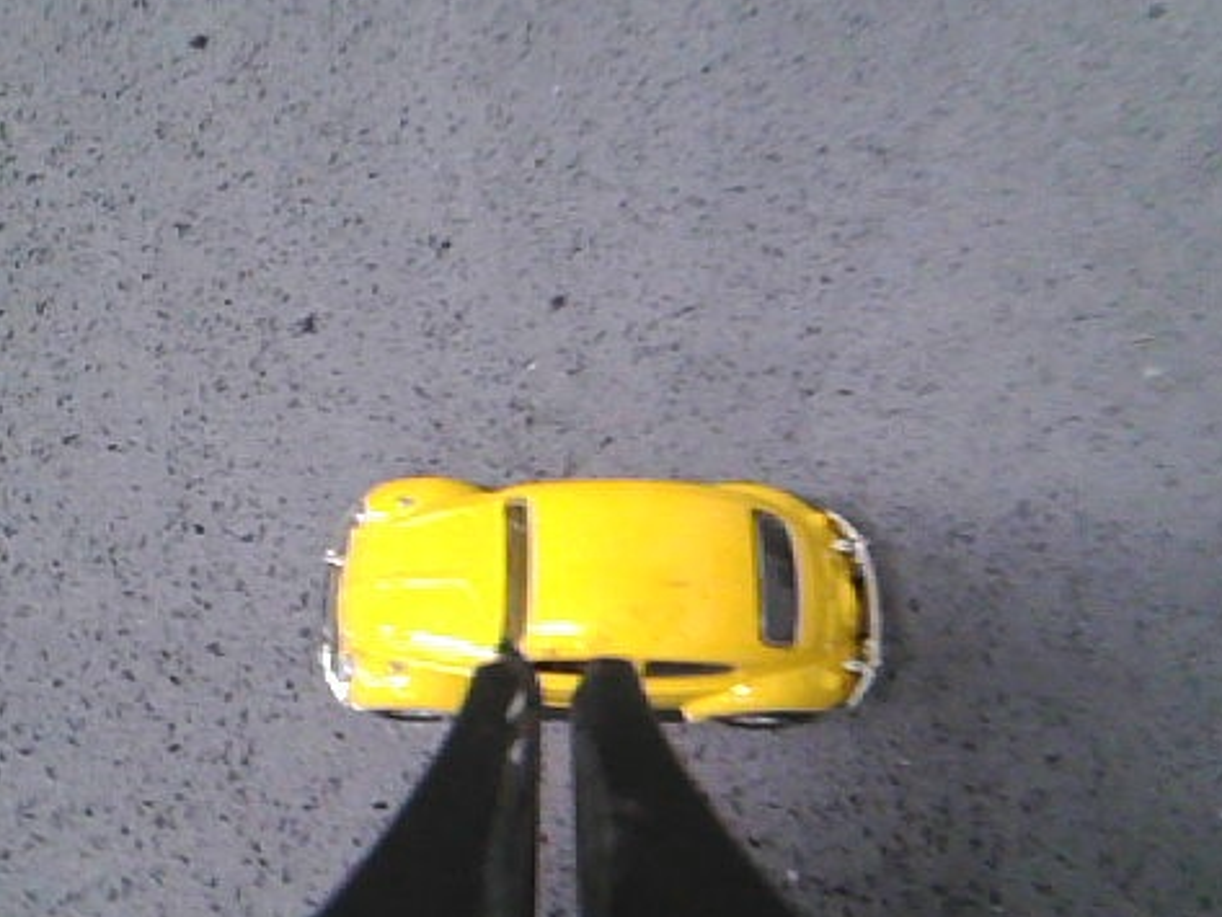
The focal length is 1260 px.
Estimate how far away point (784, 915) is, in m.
0.075
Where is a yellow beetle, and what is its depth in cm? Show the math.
Position in the image: (732, 590)
Edge pixels: (327, 594), (880, 606)
Size in pixels = sqrt((880 - 327)^2 + (606 - 594)^2) = 553 px
Real size: about 11.3 cm
Distance from the camera = focal length * real size / size in pixels = 1260 * 11.3 / 553 = 25.7 cm
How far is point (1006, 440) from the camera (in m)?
0.286
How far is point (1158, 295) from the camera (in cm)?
30.1
